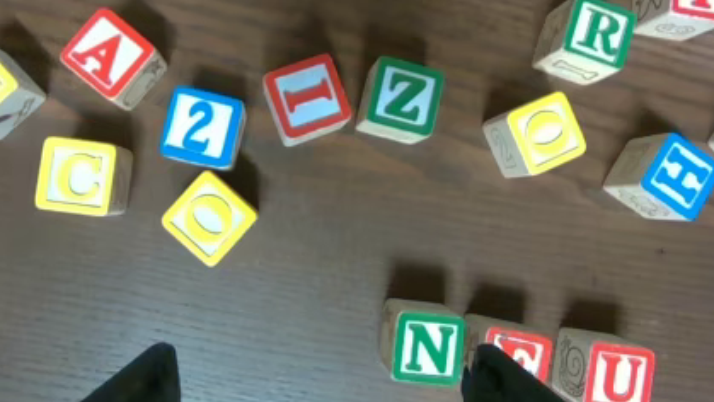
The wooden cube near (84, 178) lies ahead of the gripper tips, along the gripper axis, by 13 centimeters.
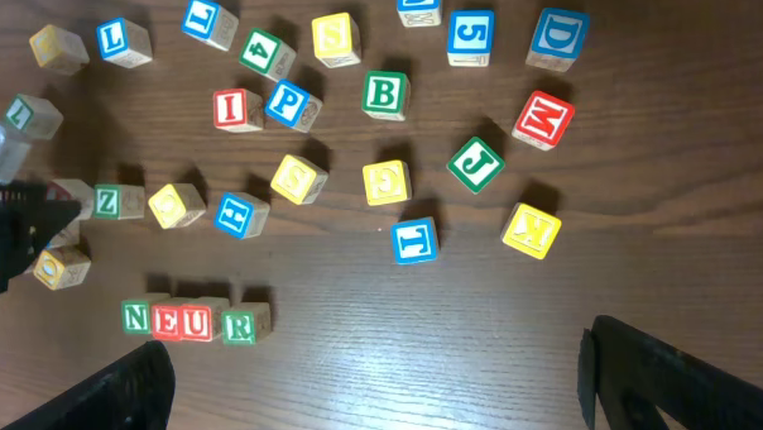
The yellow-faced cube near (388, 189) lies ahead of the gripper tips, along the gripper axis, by 21 centimeters.
